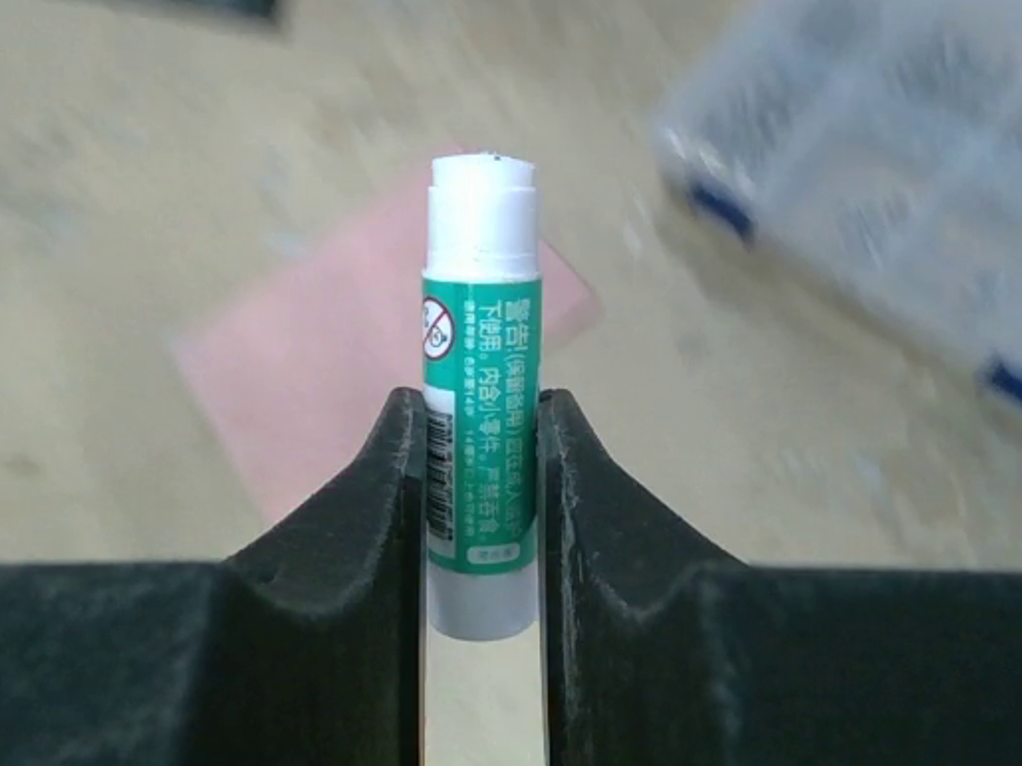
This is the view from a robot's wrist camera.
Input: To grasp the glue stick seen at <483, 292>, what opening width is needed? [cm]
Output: 1.7 cm
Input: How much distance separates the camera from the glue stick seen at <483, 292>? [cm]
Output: 12.9 cm
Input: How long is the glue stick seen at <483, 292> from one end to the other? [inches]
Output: 3.0 in
